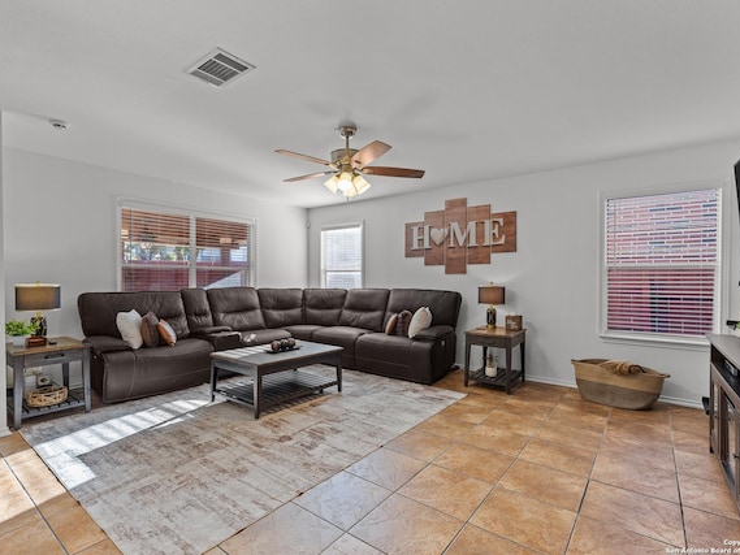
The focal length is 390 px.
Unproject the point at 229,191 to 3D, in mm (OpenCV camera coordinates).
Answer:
(-2077, -1266, 5779)

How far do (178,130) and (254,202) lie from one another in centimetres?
284

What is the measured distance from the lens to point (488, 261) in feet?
17.0

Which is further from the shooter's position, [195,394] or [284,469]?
[195,394]

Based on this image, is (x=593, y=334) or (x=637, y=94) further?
(x=593, y=334)

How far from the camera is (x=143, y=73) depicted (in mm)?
2414

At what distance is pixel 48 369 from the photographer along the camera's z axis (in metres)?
4.08

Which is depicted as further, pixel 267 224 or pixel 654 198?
pixel 267 224

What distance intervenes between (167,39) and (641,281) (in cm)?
464

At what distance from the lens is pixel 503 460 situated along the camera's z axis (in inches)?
107

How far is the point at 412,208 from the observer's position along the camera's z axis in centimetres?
585

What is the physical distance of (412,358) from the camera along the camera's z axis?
4.63 metres

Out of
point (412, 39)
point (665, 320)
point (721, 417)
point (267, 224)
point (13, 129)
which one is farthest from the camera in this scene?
point (267, 224)

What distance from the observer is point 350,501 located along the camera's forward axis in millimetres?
2209

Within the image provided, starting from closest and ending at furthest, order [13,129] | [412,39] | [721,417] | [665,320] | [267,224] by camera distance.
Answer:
1. [412,39]
2. [721,417]
3. [13,129]
4. [665,320]
5. [267,224]

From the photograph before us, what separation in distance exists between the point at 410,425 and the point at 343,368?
6.64 feet

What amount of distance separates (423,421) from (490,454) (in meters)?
0.73

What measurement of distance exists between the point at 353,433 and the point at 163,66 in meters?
2.86

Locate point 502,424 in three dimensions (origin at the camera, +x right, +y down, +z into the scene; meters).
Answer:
(1.13, 1.26, 3.38)

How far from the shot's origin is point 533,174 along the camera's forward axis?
4784mm

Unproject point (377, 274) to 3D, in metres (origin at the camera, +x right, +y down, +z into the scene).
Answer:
(0.12, -0.04, 6.29)

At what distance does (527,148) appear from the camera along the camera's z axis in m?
3.90

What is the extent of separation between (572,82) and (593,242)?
233 cm
